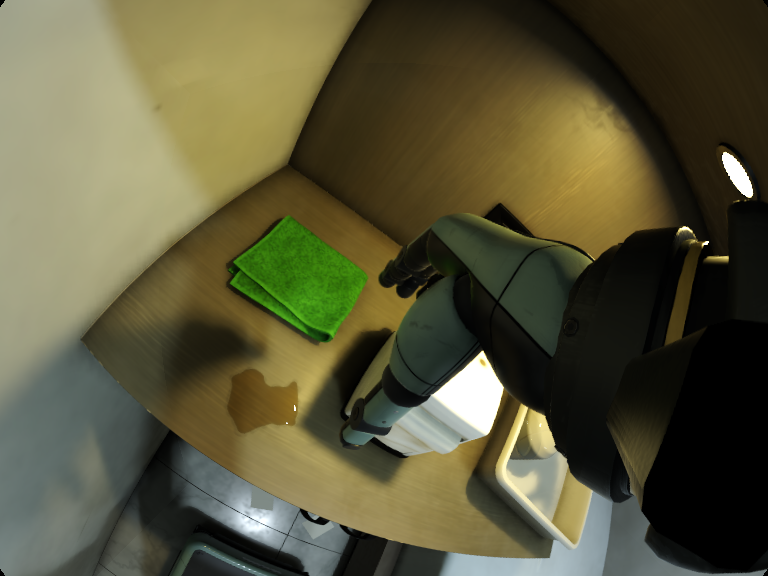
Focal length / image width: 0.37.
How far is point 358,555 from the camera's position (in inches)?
30.42

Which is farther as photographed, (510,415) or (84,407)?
(510,415)

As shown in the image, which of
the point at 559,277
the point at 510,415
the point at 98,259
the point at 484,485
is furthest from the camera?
the point at 510,415

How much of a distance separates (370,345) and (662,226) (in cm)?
52.6

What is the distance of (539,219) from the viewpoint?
408mm

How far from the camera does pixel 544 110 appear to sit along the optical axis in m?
0.298

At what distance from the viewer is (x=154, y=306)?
0.261 metres

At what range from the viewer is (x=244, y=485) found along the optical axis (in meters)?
0.828

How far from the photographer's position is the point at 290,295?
0.351 metres

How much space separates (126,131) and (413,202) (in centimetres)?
42.2

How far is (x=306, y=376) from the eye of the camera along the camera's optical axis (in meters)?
0.326

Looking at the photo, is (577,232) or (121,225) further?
(577,232)

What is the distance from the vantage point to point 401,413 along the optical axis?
117 millimetres

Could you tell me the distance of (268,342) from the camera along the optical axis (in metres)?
0.322

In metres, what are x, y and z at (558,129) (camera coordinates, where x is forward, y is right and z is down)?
(0.307, 0.244, -0.222)

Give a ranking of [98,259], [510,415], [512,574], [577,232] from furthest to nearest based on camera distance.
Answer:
[512,574] > [510,415] > [577,232] > [98,259]

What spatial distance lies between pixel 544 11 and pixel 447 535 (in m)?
0.715

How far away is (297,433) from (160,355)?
0.583 ft

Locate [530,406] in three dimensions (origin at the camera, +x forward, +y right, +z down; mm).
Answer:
(62, 37, 30)

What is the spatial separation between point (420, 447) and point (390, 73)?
0.495m

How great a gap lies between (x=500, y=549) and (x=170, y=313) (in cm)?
59.7

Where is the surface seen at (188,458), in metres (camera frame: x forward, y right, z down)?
(0.768, -0.736, 0.642)

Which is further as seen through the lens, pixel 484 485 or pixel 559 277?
pixel 484 485
